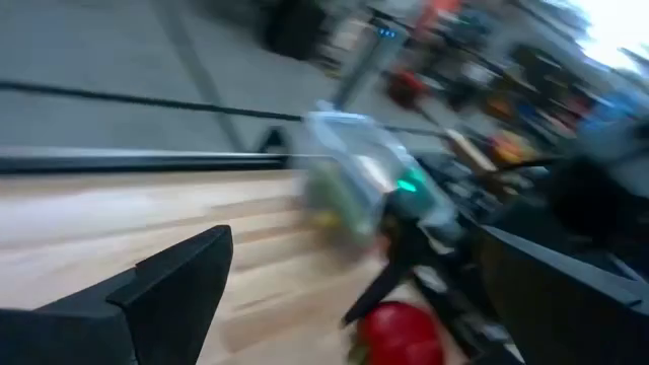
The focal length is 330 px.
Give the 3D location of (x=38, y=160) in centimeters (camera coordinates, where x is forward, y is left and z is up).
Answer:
(38.4, 34.1, 2.9)

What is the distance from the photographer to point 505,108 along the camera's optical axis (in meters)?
4.490

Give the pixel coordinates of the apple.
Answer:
(401, 332)

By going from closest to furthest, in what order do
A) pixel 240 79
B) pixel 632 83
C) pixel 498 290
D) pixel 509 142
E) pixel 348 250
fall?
pixel 498 290 < pixel 348 250 < pixel 509 142 < pixel 240 79 < pixel 632 83

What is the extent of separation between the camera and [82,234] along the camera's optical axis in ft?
1.199

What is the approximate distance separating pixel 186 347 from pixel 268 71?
318.9cm

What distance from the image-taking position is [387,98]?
436.9cm

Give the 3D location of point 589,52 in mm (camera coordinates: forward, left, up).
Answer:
(3909, -3168, 1605)

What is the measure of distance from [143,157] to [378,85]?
4.405 metres

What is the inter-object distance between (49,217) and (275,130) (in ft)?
1.316

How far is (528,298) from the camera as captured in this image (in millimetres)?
82

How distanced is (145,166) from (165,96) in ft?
5.811

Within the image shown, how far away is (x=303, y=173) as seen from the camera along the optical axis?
0.590 meters

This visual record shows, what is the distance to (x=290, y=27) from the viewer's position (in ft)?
10.533

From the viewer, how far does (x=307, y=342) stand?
0.427 m

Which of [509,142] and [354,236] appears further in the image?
[509,142]

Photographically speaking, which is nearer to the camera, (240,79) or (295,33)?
(240,79)

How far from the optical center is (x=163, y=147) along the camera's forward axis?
1.705 meters
